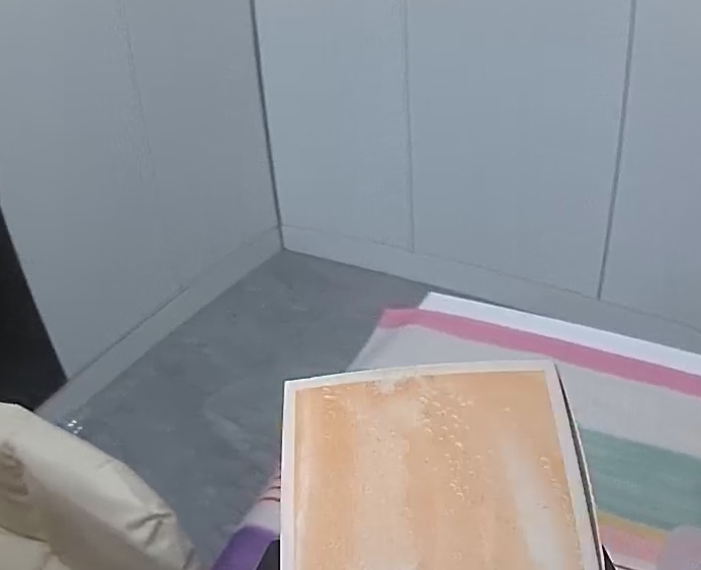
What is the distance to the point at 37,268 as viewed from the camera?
1131 mm

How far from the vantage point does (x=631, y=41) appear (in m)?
0.989

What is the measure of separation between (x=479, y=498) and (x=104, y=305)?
133.0 centimetres

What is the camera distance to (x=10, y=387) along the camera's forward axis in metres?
1.116

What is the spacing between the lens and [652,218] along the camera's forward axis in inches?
44.32

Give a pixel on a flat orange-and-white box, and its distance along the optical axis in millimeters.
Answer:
(437, 517), 89 millimeters

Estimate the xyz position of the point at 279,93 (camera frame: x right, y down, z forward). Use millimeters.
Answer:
(-186, -487, 1520)

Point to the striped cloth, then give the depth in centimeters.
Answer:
(690, 406), 49.1 centimeters

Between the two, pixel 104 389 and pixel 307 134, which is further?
pixel 307 134

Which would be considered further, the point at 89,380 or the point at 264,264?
the point at 264,264

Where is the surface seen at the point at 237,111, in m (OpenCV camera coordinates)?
(-0.287, -0.437, 1.501)

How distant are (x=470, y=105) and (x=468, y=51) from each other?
11.9 cm

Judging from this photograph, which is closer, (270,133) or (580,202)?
(580,202)

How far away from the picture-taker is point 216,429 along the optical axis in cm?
117.9

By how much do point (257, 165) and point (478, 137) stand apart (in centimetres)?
61.3

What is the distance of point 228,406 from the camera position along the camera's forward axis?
1.233 m

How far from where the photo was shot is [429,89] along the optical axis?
1286 mm

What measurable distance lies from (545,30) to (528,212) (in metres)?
0.397

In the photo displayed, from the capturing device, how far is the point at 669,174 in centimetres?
106.6
